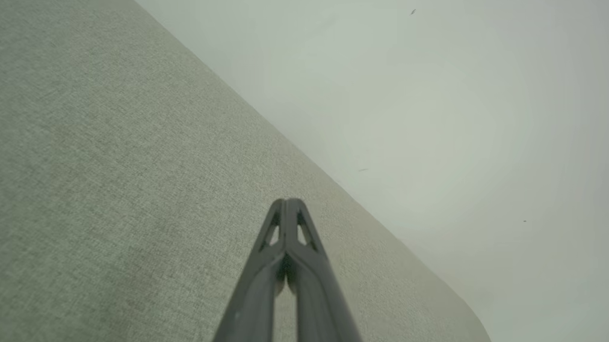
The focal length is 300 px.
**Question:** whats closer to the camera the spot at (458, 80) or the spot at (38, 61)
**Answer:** spot at (38, 61)

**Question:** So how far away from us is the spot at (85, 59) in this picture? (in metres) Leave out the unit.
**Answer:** 0.203

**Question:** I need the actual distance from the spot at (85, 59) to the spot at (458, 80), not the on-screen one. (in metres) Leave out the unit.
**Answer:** 0.470

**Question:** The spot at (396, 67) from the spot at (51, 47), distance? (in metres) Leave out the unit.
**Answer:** 0.414

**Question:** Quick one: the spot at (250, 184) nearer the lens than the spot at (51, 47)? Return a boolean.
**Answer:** False

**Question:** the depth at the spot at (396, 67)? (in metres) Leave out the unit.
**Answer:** 0.452

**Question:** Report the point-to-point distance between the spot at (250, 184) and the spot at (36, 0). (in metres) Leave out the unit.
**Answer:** 0.219

